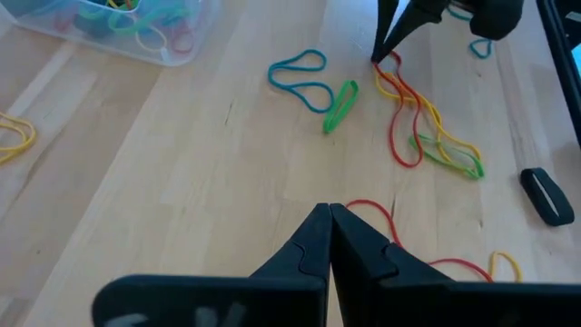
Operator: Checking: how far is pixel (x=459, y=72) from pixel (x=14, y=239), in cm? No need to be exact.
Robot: 46 centimetres.
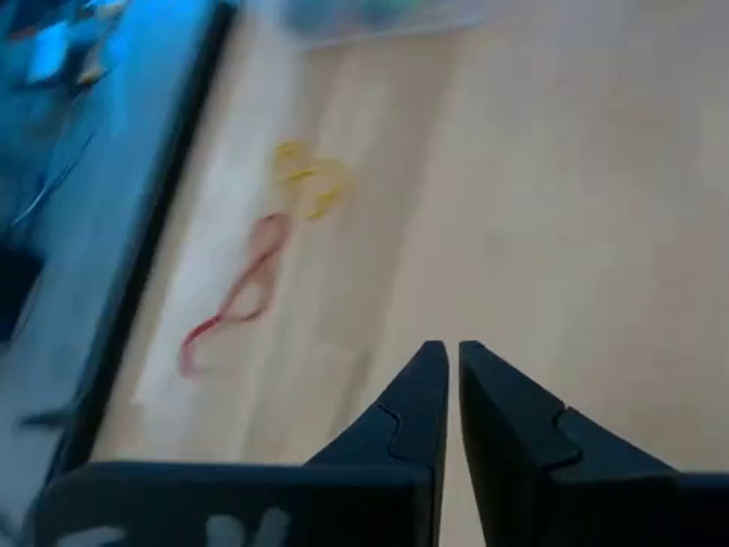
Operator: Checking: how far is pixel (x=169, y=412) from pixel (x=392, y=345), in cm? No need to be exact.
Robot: 19 centimetres.
